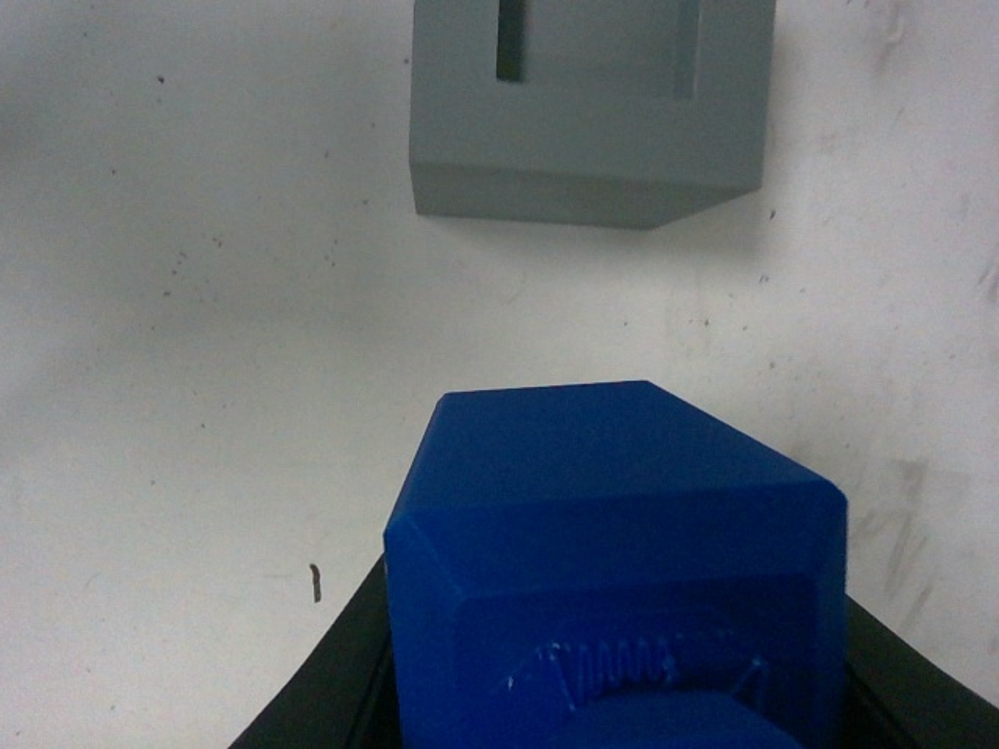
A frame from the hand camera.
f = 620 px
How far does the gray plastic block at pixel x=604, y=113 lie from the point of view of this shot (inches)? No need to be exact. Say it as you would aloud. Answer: six inches
